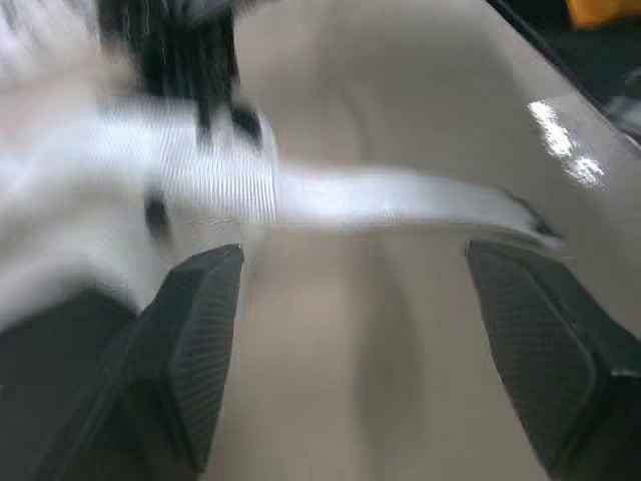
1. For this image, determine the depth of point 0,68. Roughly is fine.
~34 centimetres
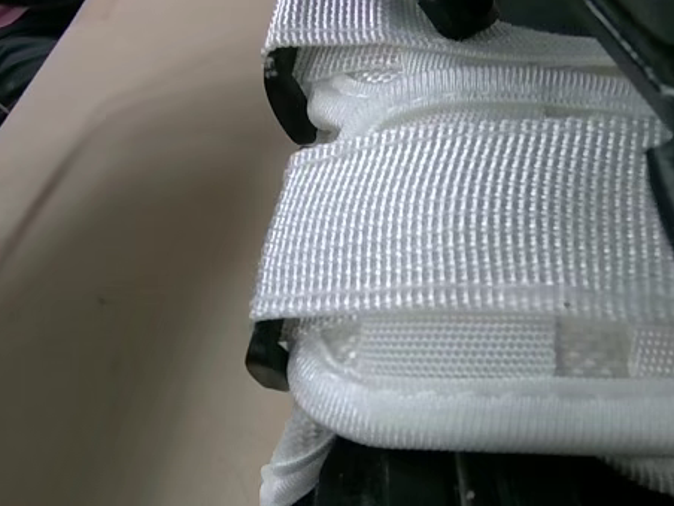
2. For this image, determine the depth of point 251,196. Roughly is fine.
~19 centimetres
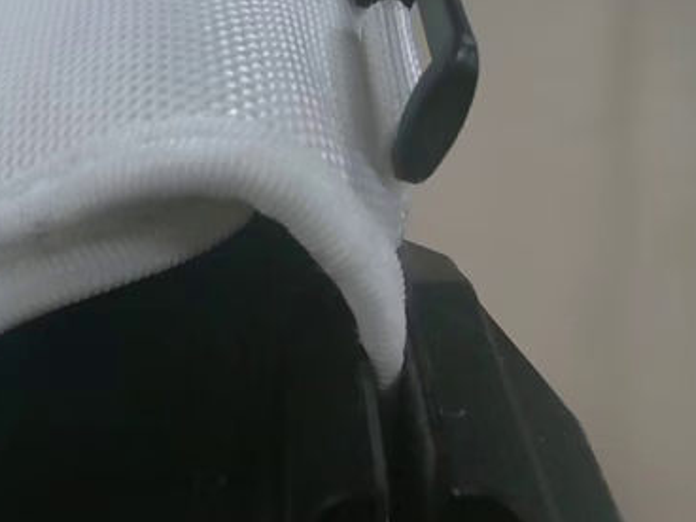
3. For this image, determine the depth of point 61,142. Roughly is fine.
~6 centimetres
